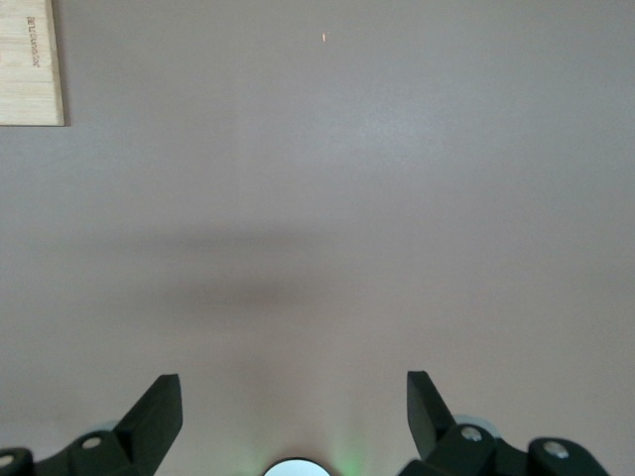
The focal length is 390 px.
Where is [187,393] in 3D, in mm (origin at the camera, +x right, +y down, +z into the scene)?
(-242, 280, 694)

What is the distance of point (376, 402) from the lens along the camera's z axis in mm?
695

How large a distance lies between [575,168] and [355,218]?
0.37m

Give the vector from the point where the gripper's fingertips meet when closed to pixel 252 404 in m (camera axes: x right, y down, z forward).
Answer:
(-0.112, 0.241, 0.534)

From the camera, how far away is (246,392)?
69.4 centimetres

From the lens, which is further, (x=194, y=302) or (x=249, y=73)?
(x=194, y=302)

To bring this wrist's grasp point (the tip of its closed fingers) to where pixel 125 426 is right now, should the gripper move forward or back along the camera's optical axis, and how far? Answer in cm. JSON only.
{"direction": "back", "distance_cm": 4.9}

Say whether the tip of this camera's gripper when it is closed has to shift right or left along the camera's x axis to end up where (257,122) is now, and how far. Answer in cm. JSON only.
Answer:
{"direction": "left", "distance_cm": 8.9}

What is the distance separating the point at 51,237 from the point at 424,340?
66.7 cm

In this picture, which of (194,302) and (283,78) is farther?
(194,302)

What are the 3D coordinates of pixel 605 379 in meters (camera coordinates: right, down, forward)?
(0.514, 0.252, 0.684)

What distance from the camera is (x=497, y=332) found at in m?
0.67

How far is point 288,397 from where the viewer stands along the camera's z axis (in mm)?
695

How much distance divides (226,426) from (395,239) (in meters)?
0.46

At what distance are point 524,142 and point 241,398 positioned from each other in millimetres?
655

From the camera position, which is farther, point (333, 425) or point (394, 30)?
point (333, 425)

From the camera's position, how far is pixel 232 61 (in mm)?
599

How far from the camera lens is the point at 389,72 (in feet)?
1.97

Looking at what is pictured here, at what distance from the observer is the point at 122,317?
2.204 ft

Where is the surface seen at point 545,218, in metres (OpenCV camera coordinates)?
(0.376, -0.035, 0.637)

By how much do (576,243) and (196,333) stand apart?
2.203 feet

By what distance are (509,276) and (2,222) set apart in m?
0.87

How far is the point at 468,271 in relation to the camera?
65.3 centimetres

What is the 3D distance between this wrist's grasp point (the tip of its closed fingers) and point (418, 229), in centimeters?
51.5

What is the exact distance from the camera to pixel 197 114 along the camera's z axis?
613 mm
